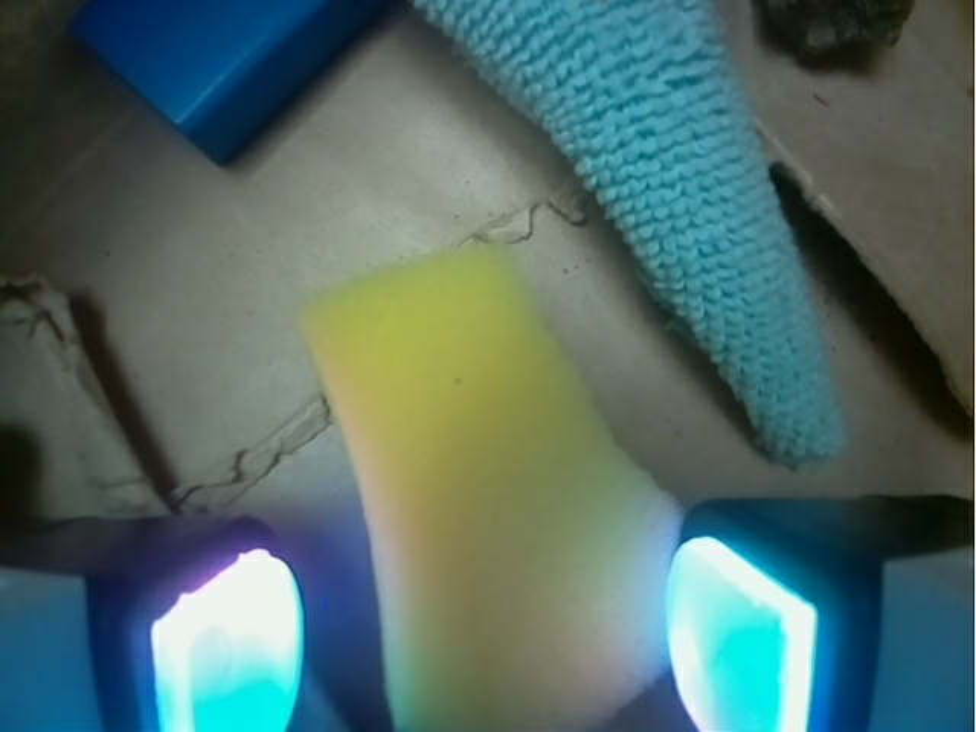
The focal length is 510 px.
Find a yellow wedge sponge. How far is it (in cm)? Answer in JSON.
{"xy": [459, 473], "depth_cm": 8.3}
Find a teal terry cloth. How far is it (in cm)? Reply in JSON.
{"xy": [703, 185], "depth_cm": 6.1}
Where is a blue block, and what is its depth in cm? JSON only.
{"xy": [215, 63], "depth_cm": 7.3}
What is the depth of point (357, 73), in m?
0.089
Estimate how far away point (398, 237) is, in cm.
8.8
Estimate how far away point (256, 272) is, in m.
0.087
